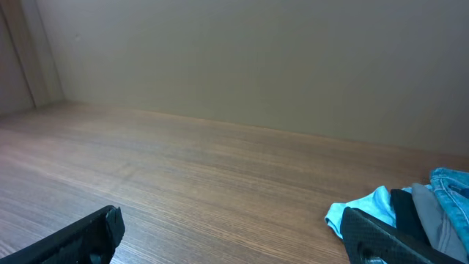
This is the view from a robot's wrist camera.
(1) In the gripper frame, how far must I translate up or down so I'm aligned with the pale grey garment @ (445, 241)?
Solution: The gripper should go 0.16 m down.
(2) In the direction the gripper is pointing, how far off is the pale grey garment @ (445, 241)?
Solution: About 0.12 m, forward only.
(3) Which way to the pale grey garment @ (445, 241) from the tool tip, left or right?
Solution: For the pale grey garment @ (445, 241), it's right.
